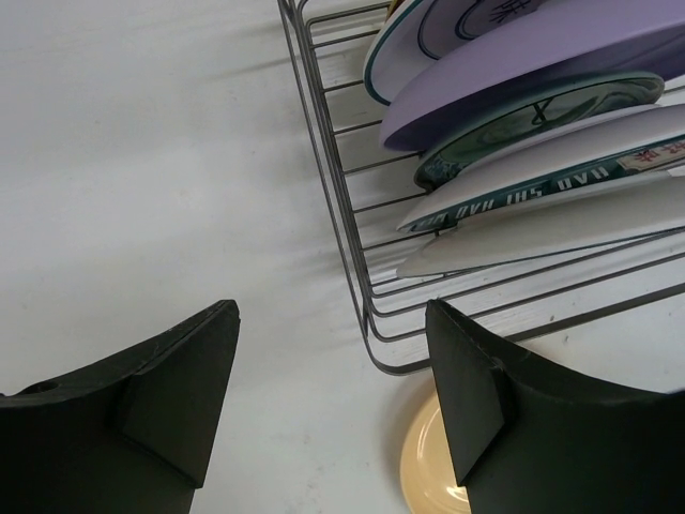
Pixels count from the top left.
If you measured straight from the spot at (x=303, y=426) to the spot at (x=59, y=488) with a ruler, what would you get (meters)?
About 0.336 meters.
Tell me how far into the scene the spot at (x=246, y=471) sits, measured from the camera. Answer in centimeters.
About 38.0 centimeters.
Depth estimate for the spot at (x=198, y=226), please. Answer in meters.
About 0.331 meters.
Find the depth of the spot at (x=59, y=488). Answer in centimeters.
About 6.2 centimeters.
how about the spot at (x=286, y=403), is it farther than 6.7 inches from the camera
Yes.
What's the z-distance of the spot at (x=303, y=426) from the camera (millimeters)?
About 377 millimeters.
